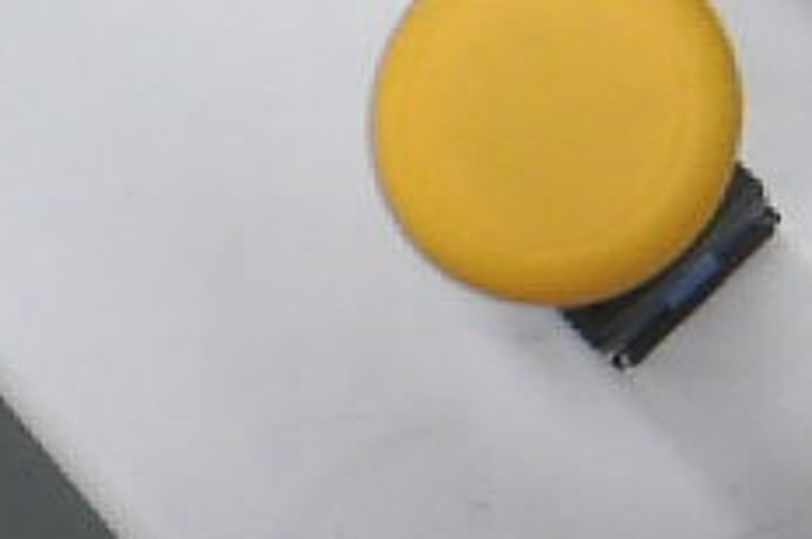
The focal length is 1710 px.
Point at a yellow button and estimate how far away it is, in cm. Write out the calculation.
Location: (558, 92)
Edge pixels: (372, 120), (740, 120)
Span in pixels = 740 - 372 = 368 px
Real span ~ 3.7 cm
Depth = focal length * real span / span in pixels = 1710 * 3.7 / 368 = 17.2 cm
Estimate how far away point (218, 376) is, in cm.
25.5
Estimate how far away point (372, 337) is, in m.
0.250
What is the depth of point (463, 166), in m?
0.173
